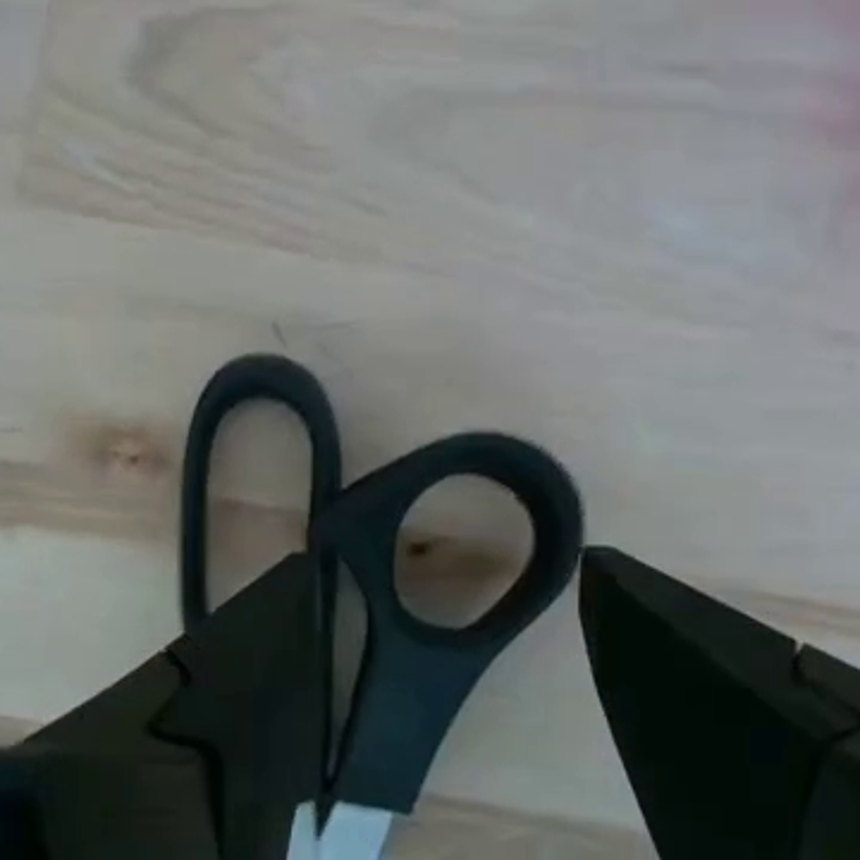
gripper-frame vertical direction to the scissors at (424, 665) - Down.
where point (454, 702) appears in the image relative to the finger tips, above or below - Below.
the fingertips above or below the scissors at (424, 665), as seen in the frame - Above.
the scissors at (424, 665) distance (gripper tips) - 32 mm.
